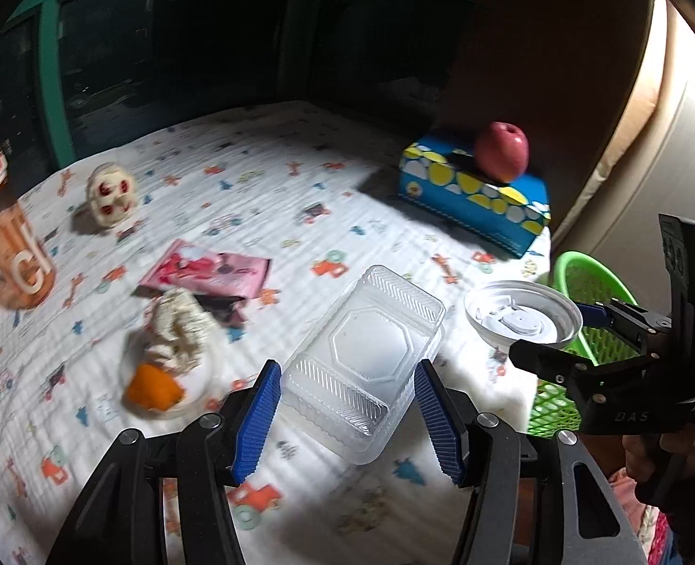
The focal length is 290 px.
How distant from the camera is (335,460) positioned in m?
0.19

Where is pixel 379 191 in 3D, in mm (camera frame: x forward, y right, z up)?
(433, 49, 141)

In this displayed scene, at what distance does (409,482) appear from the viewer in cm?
18.0

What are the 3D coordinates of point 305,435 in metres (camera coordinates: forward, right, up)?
(0.199, -0.033, -0.118)

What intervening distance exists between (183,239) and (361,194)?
0.26 metres

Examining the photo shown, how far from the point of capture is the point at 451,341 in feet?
0.90

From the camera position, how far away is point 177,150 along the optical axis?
1.505 feet

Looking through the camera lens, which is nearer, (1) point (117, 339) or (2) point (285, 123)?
(1) point (117, 339)

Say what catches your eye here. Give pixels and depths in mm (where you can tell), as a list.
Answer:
- crumpled tissue (182, 326): 185 mm
- clear plastic clamshell container (366, 359)
- pink wrapper (211, 269): 271 mm

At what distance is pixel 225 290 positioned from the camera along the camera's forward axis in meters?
0.25

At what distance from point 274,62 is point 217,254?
2.110 feet

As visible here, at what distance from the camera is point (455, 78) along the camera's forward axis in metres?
0.39

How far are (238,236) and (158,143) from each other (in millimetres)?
366

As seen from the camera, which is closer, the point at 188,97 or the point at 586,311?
the point at 586,311

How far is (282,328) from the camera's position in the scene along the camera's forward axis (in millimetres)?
258

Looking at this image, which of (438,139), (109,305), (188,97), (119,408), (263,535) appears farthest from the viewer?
(188,97)

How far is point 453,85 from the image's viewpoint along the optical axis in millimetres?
403

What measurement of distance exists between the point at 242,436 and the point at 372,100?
0.77 meters
